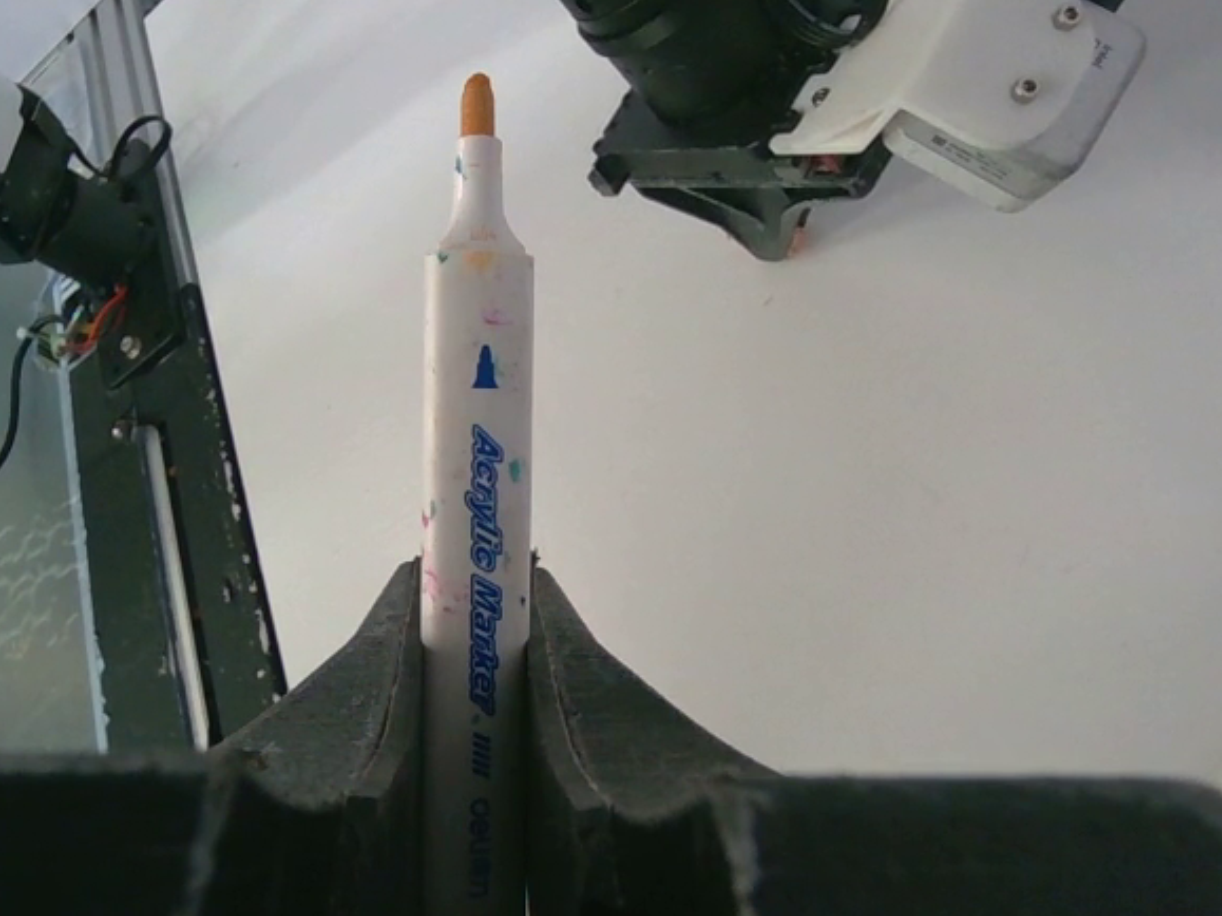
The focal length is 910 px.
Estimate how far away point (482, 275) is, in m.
0.10
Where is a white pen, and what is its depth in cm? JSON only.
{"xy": [482, 269], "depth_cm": 10.3}
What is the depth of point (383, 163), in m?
0.52
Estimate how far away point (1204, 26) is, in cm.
31.4
